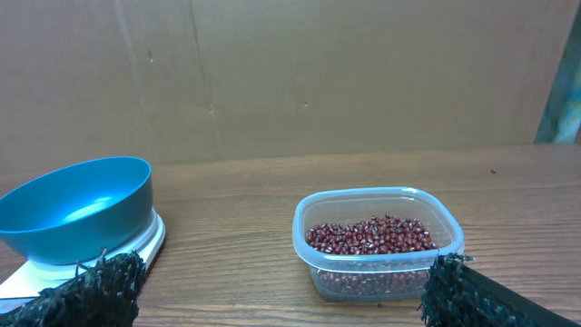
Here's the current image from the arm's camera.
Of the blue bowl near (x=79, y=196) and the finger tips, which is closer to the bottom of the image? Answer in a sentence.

The finger tips are nearer the bottom of the image than the blue bowl near (x=79, y=196).

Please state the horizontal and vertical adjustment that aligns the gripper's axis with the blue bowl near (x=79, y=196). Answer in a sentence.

Move the gripper 29.5 cm to the left and 14.3 cm down.

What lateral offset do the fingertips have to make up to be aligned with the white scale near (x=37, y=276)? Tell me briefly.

Should be 27.8 cm to the left.

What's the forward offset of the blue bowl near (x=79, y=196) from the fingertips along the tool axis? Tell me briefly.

27.9 cm in the pointing direction.

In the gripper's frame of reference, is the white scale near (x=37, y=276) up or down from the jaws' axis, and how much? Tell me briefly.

Around 17.8 cm down, I think.

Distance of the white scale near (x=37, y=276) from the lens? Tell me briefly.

I'd estimate 32.3 cm.

